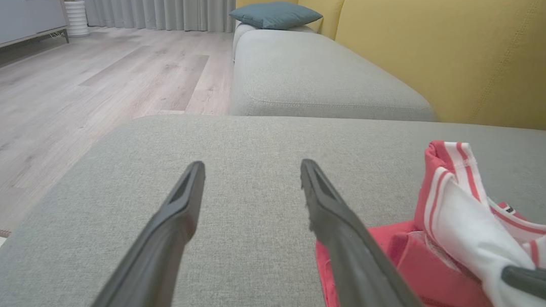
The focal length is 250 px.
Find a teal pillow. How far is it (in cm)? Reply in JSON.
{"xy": [277, 14], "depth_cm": 156.9}
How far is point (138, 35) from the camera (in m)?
2.953
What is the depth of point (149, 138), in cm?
39.3
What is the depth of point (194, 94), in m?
1.490
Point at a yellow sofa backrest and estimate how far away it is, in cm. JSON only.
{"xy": [468, 33], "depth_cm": 62.3}
